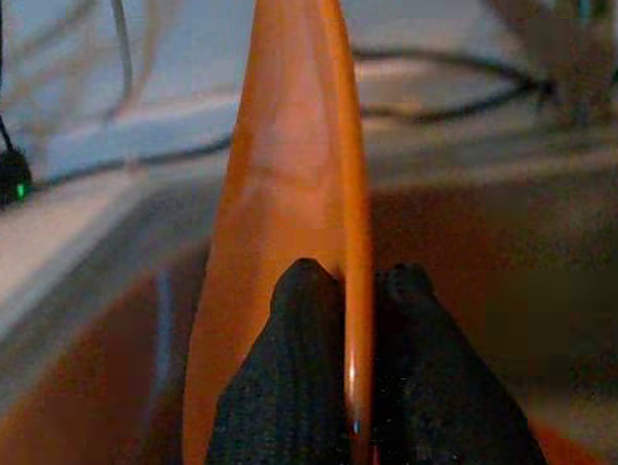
**Question:** Now determine: pixel (122, 267) or pixel (453, 99), which is farther from the camera?
**Answer:** pixel (453, 99)

**Question:** how far away is pixel (172, 8) from the camera in this shot
No need to be exact.
**Answer:** 13 inches

**Question:** Is the distance from the camera to pixel (29, 61) smaller than the distance from the camera to pixel (385, 354)?
**Answer:** no

**Question:** How far does pixel (465, 183) lie from the point of view of this shot? No need to be exact.
**Answer:** 10 inches

**Question:** Next, the distance between pixel (122, 267) and pixel (465, 183). No need to be exact.
**Answer:** 7 inches

